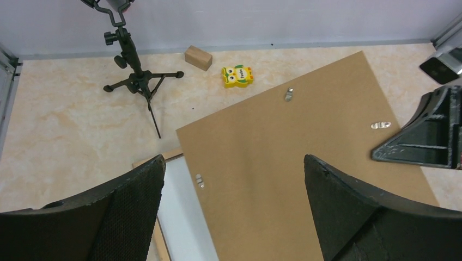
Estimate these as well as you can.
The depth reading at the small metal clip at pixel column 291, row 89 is 34.2 cm.
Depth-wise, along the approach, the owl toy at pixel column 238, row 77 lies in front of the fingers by 37.2 cm.
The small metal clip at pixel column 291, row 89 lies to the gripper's right.
